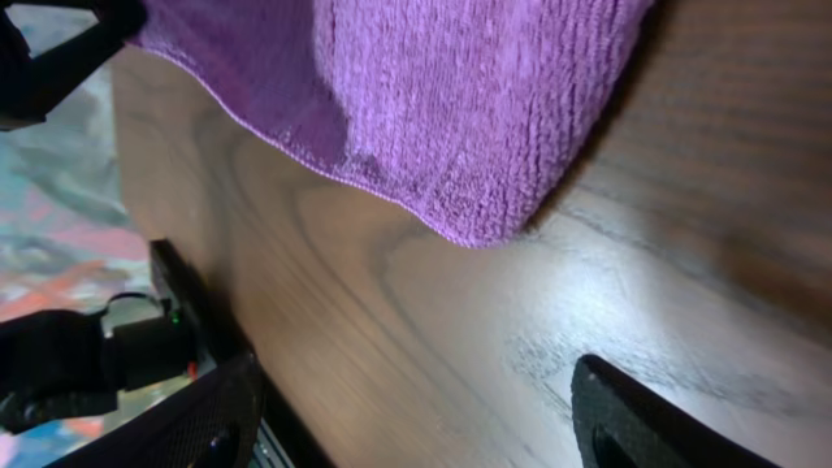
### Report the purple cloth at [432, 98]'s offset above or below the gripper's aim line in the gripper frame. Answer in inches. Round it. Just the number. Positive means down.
-2

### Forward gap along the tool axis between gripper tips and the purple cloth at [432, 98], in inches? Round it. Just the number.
4

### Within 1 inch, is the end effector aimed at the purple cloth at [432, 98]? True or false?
False

